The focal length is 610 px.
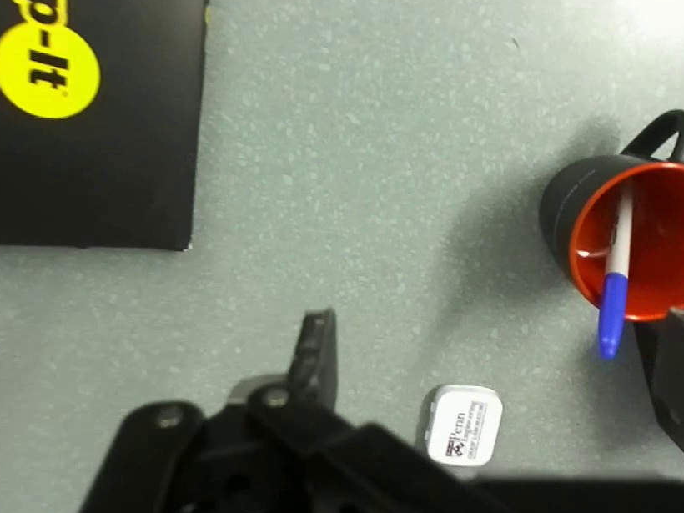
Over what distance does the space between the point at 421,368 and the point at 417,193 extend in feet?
0.419

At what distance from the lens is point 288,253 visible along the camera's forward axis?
1.357ft

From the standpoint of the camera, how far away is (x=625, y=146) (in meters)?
0.371

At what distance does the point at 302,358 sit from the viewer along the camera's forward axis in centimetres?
13.3

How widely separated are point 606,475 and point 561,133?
0.884 ft

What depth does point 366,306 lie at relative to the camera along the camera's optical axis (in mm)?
424

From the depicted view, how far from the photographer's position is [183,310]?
426 millimetres

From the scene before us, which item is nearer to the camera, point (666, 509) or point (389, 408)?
point (666, 509)

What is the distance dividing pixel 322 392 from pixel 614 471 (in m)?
0.421

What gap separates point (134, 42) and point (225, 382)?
0.756ft

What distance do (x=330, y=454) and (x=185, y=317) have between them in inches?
13.84

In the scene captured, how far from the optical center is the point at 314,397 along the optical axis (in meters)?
0.122

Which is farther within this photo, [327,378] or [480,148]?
[480,148]

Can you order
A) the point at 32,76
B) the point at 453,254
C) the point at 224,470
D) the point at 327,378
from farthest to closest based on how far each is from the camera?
the point at 453,254 > the point at 32,76 > the point at 327,378 > the point at 224,470

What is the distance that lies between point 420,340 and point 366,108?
6.48 inches

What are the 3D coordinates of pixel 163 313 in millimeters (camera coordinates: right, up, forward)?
(-121, -39, 426)

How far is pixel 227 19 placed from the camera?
0.372 meters

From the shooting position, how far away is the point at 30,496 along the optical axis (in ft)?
1.535

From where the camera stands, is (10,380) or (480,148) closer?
(480,148)

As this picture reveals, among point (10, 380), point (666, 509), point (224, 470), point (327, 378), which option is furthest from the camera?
point (10, 380)

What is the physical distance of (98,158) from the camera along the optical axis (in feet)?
1.189

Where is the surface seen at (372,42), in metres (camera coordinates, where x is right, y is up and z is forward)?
(0.019, 0.131, 0.375)

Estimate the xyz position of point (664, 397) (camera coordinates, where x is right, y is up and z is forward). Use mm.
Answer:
(82, -36, 152)
